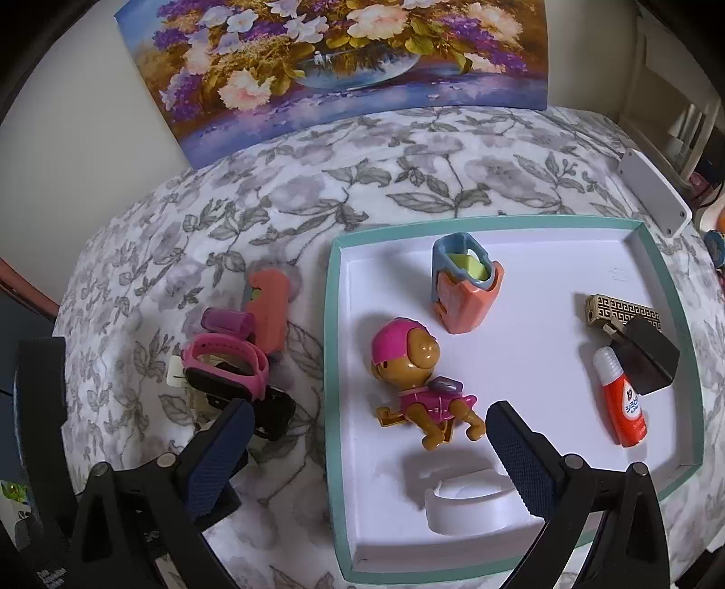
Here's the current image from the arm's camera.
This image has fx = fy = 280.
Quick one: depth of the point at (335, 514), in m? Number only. 0.128
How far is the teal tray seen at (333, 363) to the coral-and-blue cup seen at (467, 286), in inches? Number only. 3.7
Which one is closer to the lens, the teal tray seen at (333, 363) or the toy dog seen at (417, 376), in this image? toy dog
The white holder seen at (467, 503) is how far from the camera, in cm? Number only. 10.3
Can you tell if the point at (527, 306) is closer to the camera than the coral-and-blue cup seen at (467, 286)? no
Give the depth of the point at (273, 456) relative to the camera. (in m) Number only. 0.171
